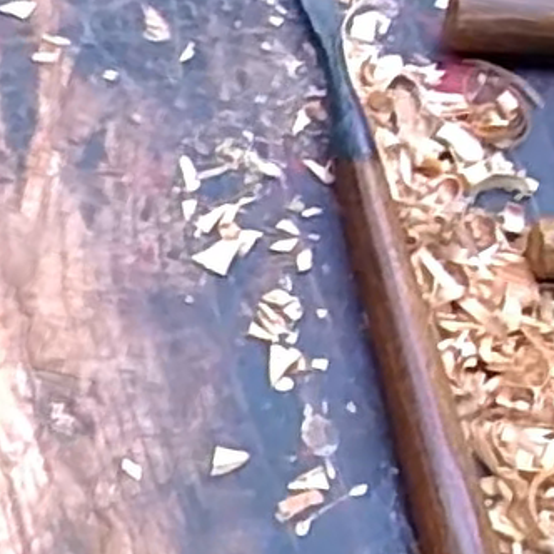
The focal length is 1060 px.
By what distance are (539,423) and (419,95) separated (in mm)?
104

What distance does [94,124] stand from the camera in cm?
30.9

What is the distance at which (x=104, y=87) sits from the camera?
316 millimetres

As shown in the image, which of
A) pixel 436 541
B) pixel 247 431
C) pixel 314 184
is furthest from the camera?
pixel 314 184

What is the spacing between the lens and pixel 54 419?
268 millimetres

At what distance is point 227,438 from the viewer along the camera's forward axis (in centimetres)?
26.4

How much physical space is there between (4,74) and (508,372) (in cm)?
17.0

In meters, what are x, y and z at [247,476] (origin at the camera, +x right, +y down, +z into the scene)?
(-0.007, 0.049, 0.259)

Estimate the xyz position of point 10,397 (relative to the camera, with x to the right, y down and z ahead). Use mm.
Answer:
(-68, 31, 271)

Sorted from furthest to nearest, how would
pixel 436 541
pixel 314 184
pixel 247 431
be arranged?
pixel 314 184 → pixel 247 431 → pixel 436 541

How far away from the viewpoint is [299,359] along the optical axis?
0.272m

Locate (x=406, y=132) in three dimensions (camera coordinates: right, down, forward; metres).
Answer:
(0.037, -0.041, 0.303)

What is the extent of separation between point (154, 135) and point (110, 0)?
0.174 ft

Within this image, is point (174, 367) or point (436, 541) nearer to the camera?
point (436, 541)

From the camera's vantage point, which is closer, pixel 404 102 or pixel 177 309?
pixel 177 309

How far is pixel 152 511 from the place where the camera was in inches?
10.06

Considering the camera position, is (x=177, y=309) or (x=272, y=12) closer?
(x=177, y=309)

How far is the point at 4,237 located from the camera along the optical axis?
0.958ft

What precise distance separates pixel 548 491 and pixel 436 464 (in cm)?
3.1

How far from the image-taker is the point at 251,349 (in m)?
0.275

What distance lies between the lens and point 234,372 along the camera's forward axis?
0.272m

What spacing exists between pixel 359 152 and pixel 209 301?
0.056 m

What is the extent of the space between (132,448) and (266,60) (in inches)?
4.89
